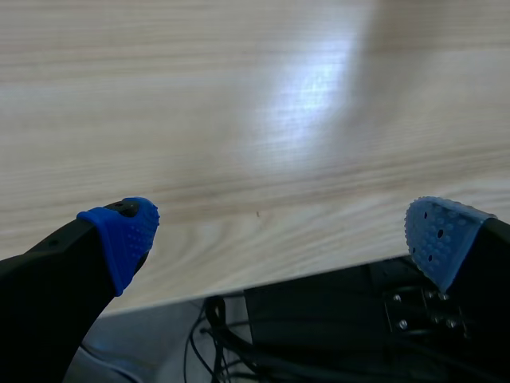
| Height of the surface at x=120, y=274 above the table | 0.061 m |
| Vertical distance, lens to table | 0.161 m |
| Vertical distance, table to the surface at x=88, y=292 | 0.072 m |
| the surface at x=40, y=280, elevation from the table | 0.087 m |
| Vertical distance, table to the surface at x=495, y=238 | 0.095 m |
